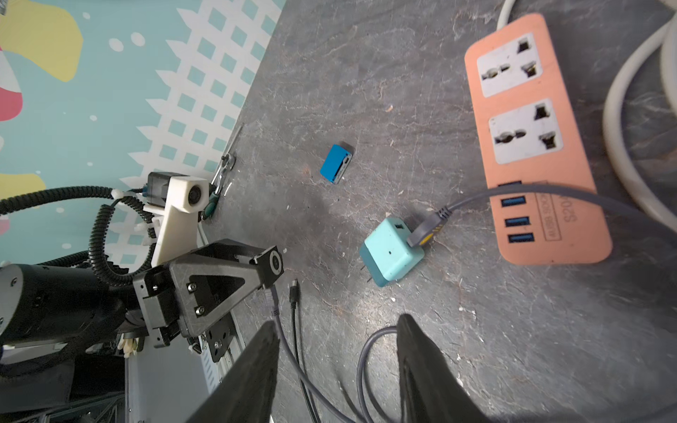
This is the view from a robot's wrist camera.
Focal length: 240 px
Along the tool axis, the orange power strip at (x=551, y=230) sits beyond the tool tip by 5.7 cm.
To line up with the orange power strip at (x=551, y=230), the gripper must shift right.
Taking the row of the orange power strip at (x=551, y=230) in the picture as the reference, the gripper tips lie below it.
